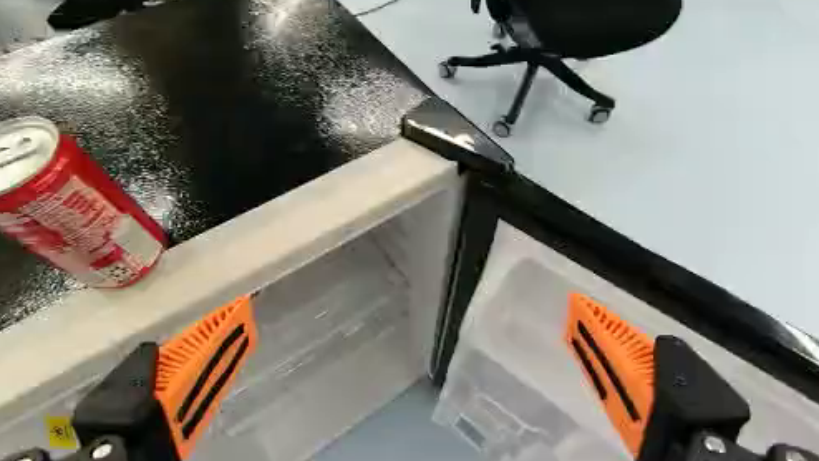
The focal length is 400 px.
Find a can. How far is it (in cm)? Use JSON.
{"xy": [20, 174], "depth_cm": 18.3}
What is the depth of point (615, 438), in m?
0.342
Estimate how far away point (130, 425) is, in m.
0.106
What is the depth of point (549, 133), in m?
1.473
